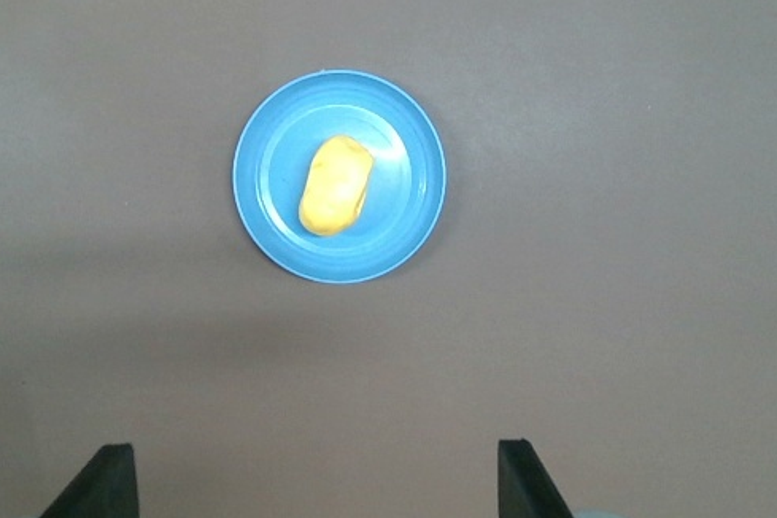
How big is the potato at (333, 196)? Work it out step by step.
True size ≈ 9.3 cm
Edge pixels: (322, 236), (350, 137)
Size in the image = √((350 - 322)² + (236 - 137)²) = 103 px
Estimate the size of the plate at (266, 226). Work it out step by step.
True size ≈ 20.0 cm
Edge pixels: (232, 177), (447, 177)
Size in the image = 447 - 232 = 215 px
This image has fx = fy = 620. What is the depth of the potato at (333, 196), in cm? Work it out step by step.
Distance from the camera = focal length × true size / size in the image = 620 × 9.3 / 103 = 56.0 cm
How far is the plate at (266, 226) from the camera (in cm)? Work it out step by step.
Distance from the camera = focal length × true size / size in the image = 620 × 20.0 / 215 = 57.7 cm
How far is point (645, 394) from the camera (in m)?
0.614
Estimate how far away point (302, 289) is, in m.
0.605
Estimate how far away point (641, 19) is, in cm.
58.2
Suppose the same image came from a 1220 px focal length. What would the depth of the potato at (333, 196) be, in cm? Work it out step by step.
Distance from the camera = focal length × true size / size in the image = 1220 × 9.3 / 103 = 110.2 cm
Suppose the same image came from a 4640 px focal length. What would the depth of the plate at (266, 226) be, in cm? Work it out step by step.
Distance from the camera = focal length × true size / size in the image = 4640 × 20.0 / 215 = 431.6 cm
